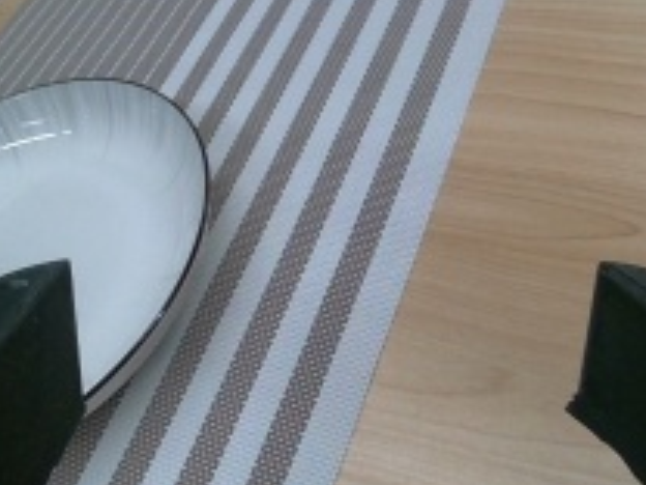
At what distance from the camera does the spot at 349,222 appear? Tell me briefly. 25.0 cm.
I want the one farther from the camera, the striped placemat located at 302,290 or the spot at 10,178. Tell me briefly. The spot at 10,178 is farther.
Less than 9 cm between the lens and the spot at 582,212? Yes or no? no
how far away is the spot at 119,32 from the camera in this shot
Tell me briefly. 36.8 cm, roughly.
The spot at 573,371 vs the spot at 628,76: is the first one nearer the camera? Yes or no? yes
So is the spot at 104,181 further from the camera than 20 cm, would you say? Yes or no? yes
